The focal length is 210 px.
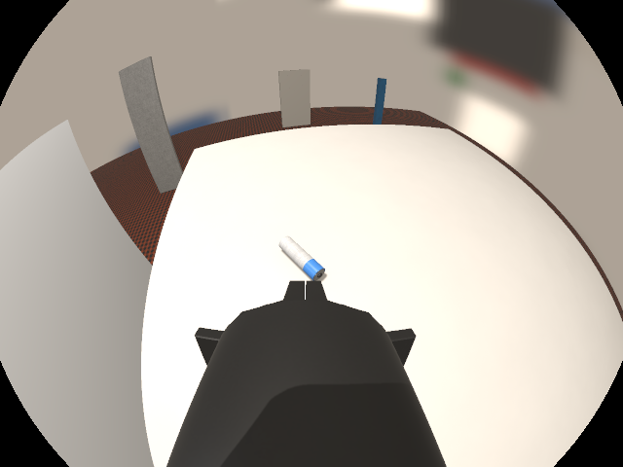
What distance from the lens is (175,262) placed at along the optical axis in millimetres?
193

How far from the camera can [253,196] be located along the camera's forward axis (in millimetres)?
268

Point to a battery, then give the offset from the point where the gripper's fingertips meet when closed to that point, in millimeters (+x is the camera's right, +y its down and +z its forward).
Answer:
(302, 258), offset (-4, -14, 59)

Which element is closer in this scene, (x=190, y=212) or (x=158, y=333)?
(x=158, y=333)

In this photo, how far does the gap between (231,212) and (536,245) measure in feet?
1.538

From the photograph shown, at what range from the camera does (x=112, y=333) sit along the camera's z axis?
31.9 cm

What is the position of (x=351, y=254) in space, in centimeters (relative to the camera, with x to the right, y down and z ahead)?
(3.9, 2.0, 20.0)

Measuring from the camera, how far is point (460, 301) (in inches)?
6.17

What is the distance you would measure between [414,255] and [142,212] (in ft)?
7.737

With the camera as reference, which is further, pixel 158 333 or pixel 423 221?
pixel 423 221

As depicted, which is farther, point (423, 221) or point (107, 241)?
point (107, 241)

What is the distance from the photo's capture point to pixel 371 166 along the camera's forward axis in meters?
0.322

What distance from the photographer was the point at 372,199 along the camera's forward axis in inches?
10.22

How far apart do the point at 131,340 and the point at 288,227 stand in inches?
23.81

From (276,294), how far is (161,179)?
7.578ft

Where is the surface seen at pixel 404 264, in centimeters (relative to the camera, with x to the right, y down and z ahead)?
(9.1, 3.0, 19.0)

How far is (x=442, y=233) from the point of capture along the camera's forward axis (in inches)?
8.58

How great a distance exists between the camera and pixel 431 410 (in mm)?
96
